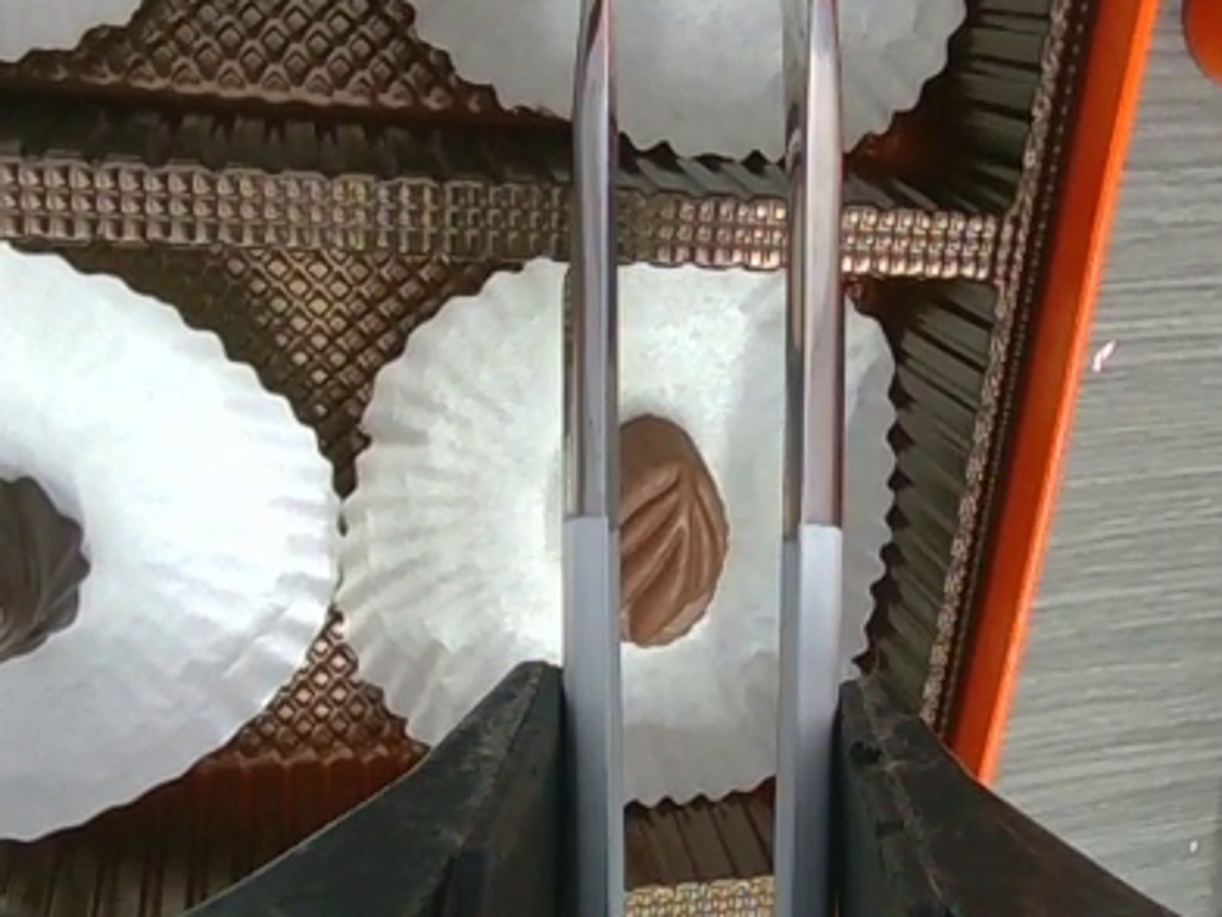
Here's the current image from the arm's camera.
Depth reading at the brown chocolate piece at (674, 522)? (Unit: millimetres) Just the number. 213
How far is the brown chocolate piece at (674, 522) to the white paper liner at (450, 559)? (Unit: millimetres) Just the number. 36
